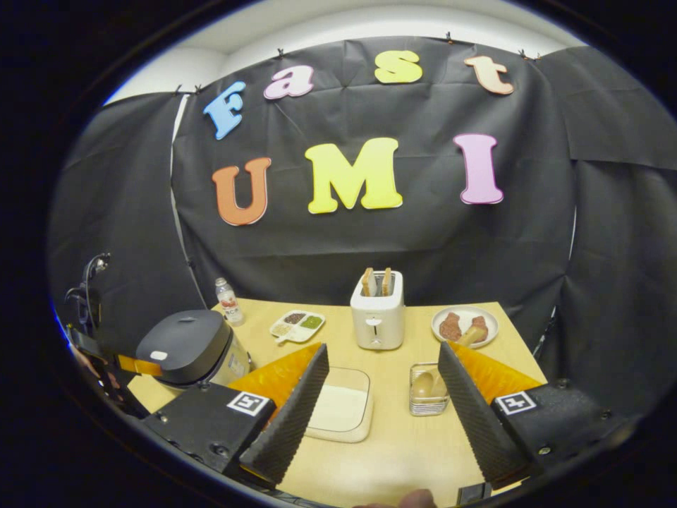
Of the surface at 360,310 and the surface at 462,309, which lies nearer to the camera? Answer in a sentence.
The surface at 360,310 is nearer the lens.
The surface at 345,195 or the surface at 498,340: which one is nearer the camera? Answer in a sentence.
The surface at 498,340 is nearer the lens.
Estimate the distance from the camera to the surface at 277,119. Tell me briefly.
Roughly 806 millimetres.
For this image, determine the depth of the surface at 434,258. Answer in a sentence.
Its depth is about 799 millimetres.
